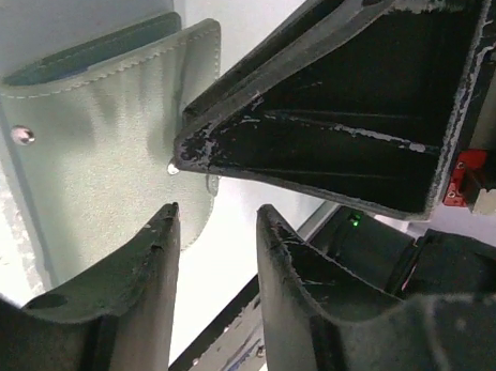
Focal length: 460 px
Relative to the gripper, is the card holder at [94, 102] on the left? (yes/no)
Yes.
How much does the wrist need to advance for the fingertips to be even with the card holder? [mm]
23
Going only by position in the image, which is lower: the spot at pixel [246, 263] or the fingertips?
The spot at pixel [246, 263].
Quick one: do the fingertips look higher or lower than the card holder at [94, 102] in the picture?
Lower.
